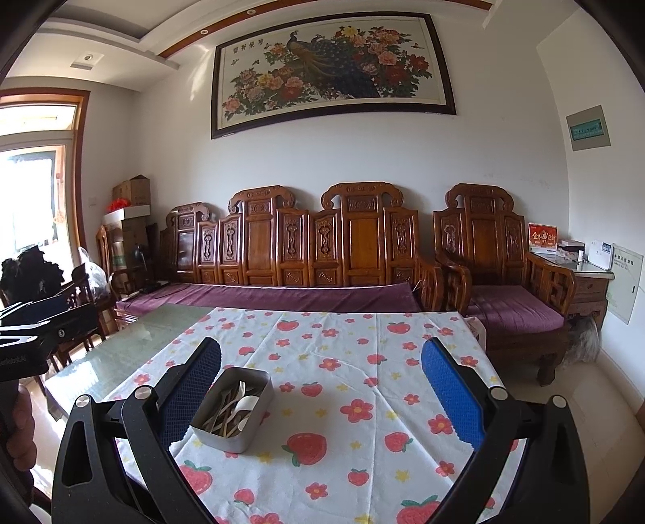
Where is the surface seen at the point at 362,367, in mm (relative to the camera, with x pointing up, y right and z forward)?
(-248, 106, 605)

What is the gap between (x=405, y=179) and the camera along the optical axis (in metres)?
1.45

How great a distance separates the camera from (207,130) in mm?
1630

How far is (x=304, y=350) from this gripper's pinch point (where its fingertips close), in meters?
0.61

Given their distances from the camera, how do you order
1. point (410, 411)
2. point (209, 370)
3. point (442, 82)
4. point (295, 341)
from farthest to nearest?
point (442, 82) → point (295, 341) → point (410, 411) → point (209, 370)

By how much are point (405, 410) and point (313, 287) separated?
1.17 metres

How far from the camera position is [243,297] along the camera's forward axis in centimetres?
146.5

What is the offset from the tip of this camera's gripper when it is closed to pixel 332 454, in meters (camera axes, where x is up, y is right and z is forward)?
(-0.289, 0.020, 0.227)

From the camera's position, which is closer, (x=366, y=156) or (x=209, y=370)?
(x=209, y=370)

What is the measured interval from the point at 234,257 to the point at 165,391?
1763mm

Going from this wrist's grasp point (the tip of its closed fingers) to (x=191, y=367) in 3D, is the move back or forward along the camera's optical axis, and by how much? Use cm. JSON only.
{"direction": "back", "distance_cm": 4.3}

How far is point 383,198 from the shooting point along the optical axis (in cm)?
148.0

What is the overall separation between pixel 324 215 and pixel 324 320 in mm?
880

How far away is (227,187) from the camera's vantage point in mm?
1724

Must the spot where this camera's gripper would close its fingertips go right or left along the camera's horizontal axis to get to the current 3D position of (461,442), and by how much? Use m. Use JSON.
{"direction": "right", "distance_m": 0.261}

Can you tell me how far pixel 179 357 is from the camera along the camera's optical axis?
661 millimetres

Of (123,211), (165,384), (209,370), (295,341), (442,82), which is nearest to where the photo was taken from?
(165,384)

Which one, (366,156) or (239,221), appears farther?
(239,221)

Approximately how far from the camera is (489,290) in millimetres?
1212

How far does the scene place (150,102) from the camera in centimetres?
164.7

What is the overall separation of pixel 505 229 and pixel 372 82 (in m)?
1.32

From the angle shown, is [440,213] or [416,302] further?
[440,213]

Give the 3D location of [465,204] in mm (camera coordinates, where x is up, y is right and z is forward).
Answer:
(430, 919, 1357)

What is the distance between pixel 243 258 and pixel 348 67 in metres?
1.58

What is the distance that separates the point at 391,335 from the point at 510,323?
2.032 feet

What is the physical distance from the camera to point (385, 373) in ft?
1.88

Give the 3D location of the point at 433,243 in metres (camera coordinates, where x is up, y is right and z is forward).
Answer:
(0.186, 0.732, 1.504)
